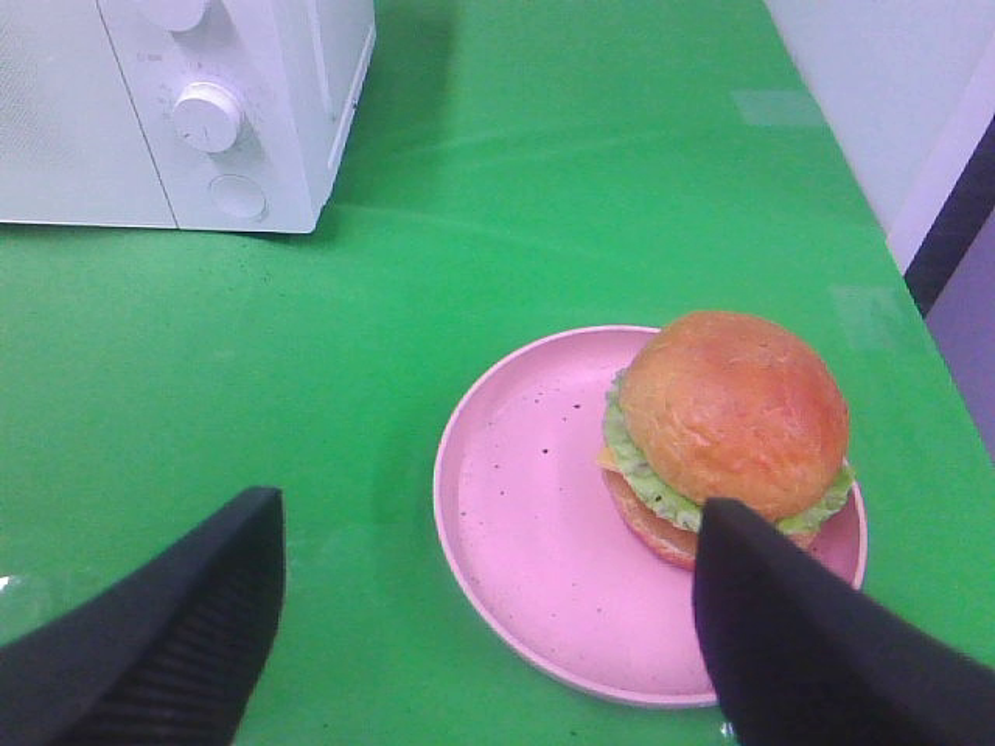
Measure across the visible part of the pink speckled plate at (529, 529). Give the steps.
Actual size ≈ 18.8 cm
Opposite edges: (532, 344), (589, 692)
Size in pixels = √((589 − 532)² + (692 − 344)²) = 353 px
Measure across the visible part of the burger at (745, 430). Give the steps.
Actual size ≈ 11.5 cm
Opposite edges: (599, 458), (848, 411)
Size in pixels = √((848 − 599)² + (458 − 411)²) = 253 px
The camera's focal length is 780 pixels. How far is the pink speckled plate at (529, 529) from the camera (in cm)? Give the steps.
Distance from the camera = focal length × actual size / size in pixels = 780 × 18.8 / 353 = 41.5 cm
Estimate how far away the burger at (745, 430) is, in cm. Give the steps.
Distance from the camera = focal length × actual size / size in pixels = 780 × 11.5 / 253 = 35.5 cm
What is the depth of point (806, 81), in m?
0.696
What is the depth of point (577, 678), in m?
0.342
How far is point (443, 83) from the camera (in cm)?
67.8
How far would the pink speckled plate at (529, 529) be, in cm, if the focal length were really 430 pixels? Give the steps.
Distance from the camera = focal length × actual size / size in pixels = 430 × 18.8 / 353 = 22.9 cm
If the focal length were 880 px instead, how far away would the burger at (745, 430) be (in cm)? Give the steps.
Distance from the camera = focal length × actual size / size in pixels = 880 × 11.5 / 253 = 40.0 cm
